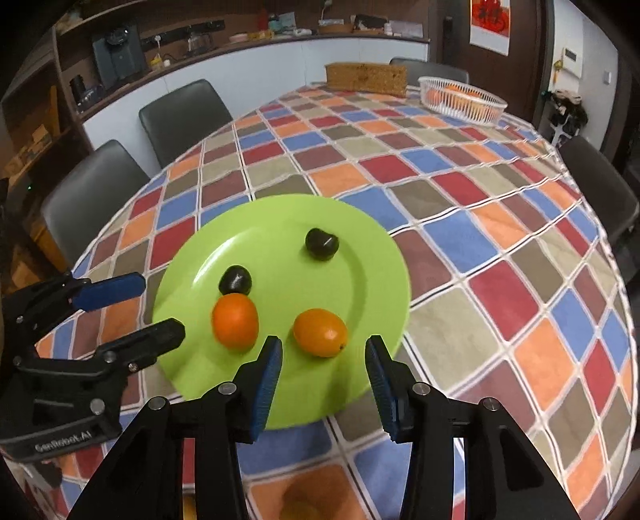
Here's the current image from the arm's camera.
> quick q: the woven box at x=366, y=78 farther from cam than the oval orange fruit at x=320, y=332? Yes or no?
Yes
> Which is nearer to us in this shot, the green plate at x=279, y=223 or the surface at x=371, y=179?
The green plate at x=279, y=223
> quick q: the surface at x=302, y=403 under 4 inches from the cam? Yes or no?
No
> Distance from camera: which is greater, the surface at x=344, y=389 or the surface at x=458, y=257?
The surface at x=458, y=257
> What is the Euclidean distance between the woven box at x=366, y=78 and the green plate at x=279, y=223? Roughly is fine.
Around 26 inches
> distance camera the surface at x=416, y=366
Roughly is fine.
Around 6 inches
